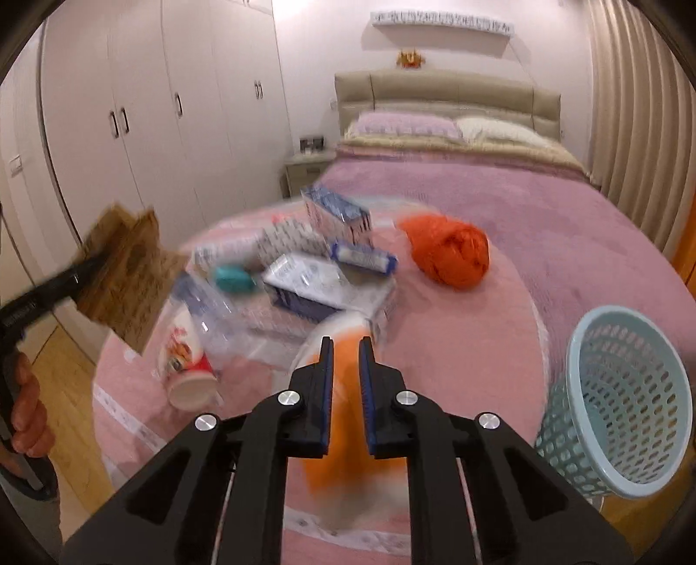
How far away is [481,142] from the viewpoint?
1279mm

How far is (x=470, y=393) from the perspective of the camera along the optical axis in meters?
0.185

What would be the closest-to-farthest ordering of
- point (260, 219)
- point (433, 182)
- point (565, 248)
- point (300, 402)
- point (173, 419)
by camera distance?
point (300, 402) → point (173, 419) → point (260, 219) → point (565, 248) → point (433, 182)

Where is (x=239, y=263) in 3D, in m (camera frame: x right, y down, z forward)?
(-0.137, -0.025, 0.317)

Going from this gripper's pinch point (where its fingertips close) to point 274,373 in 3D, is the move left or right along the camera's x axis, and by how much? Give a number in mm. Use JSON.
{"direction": "left", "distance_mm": 68}

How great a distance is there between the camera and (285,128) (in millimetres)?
2003

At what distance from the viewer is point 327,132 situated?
208.1 centimetres

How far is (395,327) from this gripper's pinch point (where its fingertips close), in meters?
0.126

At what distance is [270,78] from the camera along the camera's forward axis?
1603 millimetres

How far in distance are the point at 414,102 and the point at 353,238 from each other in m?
1.898

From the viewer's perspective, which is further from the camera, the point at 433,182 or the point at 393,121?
the point at 393,121

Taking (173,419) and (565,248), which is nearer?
(173,419)

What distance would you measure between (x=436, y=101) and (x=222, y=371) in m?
2.119

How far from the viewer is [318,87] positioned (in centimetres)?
181.6

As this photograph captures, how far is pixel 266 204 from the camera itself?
1897 millimetres

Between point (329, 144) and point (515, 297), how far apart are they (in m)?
2.303

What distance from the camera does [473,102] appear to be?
1504mm

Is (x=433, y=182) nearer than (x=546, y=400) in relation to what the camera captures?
No

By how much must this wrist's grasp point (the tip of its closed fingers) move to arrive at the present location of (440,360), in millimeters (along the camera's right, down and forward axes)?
(78, 29, 83)

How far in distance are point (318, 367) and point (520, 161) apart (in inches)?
66.44

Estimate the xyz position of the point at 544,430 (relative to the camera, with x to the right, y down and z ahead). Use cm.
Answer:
(23.2, 17.4, 21.7)

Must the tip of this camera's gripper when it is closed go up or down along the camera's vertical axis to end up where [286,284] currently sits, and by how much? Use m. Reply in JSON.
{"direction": "up", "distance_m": 0.035}

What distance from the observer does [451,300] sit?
26.1cm

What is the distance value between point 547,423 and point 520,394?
121 mm

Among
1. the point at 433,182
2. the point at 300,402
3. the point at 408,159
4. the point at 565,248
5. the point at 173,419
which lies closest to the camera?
the point at 300,402

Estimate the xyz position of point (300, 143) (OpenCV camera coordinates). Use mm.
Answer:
(-428, -1253, 2145)

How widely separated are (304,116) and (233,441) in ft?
8.193
